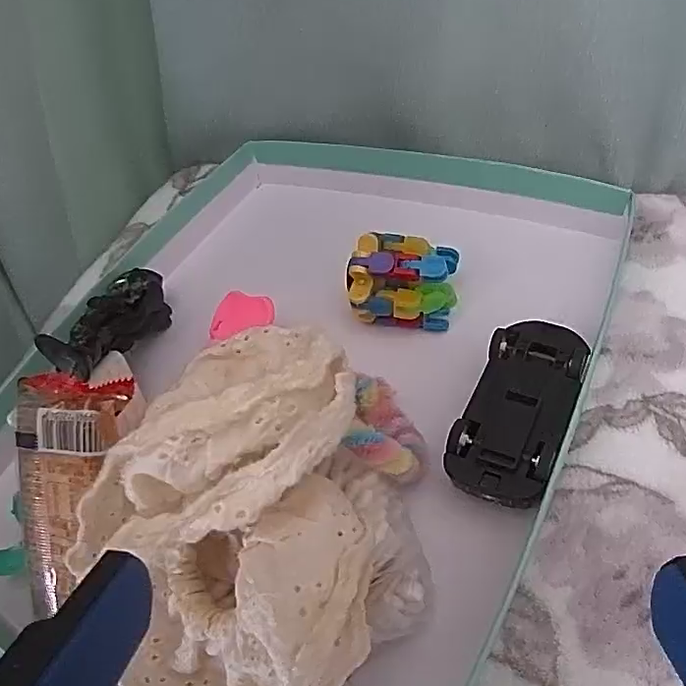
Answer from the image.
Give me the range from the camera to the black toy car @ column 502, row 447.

185 mm.

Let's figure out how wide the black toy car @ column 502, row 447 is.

34 mm.

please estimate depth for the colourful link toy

240 mm.

